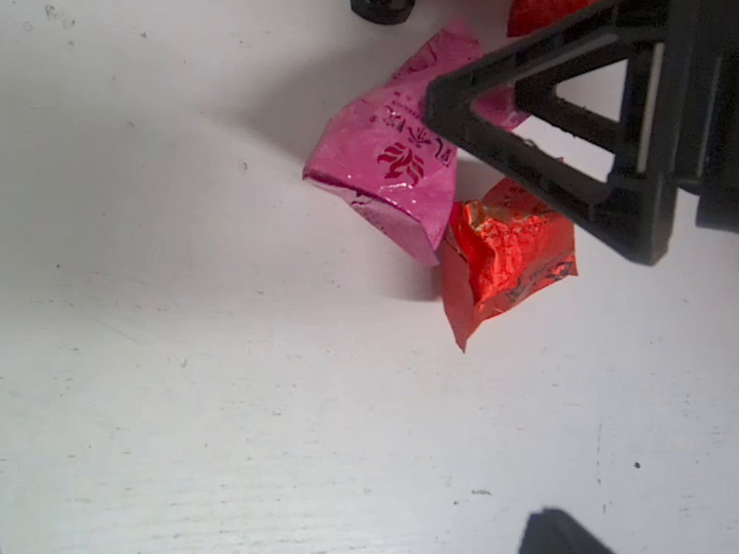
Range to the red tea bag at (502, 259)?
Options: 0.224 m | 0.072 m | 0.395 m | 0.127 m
0.224 m
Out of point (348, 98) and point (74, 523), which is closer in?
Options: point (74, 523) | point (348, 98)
point (74, 523)
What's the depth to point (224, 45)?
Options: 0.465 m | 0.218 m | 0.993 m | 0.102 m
0.218 m
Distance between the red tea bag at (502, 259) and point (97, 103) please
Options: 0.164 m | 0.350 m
0.164 m
